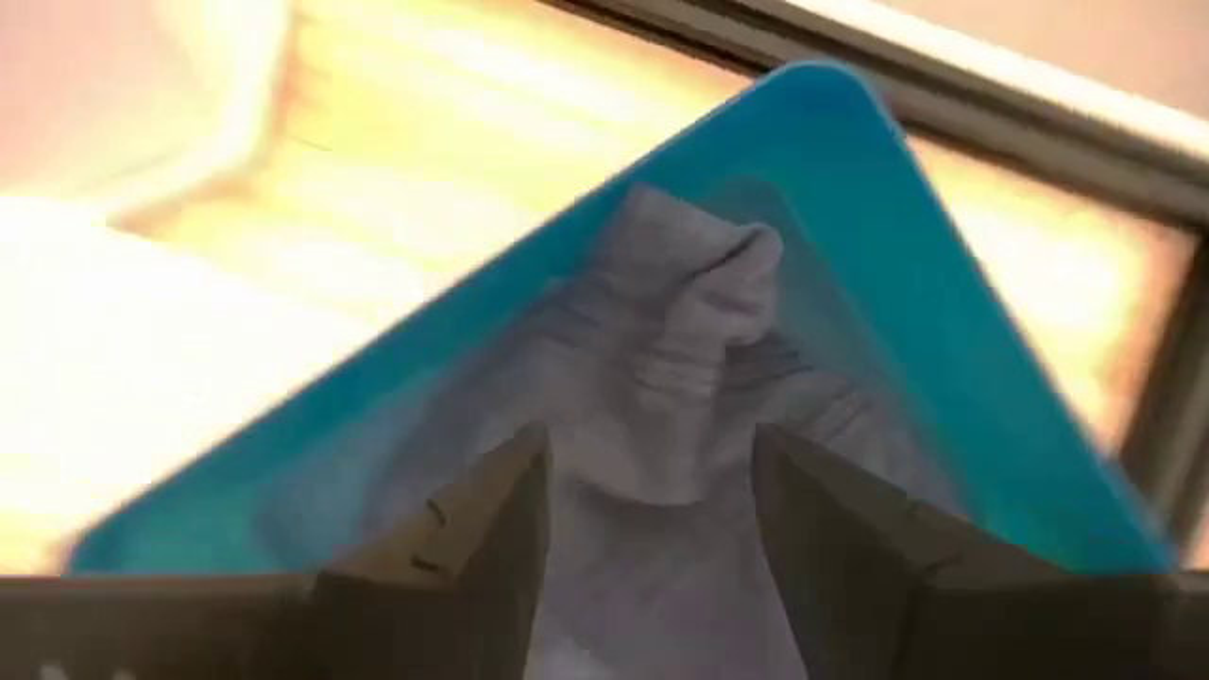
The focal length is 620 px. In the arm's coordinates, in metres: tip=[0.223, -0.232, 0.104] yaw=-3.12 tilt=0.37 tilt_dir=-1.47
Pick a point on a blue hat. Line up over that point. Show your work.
Blue hat: pixel (660, 435)
Going straight down, the gripper lands at: (639, 398)
Error right in the image ≈ 0.007 m
Error up in the image ≈ -0.013 m
Image right, in the arm's axes = (cos(yaw), sin(yaw)) = (cos(-3.12), sin(-3.12)) = (-1.000, -0.022)
Image up, in the arm's axes = (-sin(yaw), cos(yaw)) = (0.022, -1.000)
Move = error right × image right + error up × image up = 0.007 × (-1.000, -0.022) + (-0.013) × (0.022, -1.000) = (-0.007, 0.013) m
Target = tip + move = (0.223, -0.232) + (-0.007, 0.013) = (0.216, -0.219) m
Distance to move = √((-0.007)² + 0.013²) = 0.015 m
Already lined up (within 0.02 m)? 0.015 < 0.02, so yes
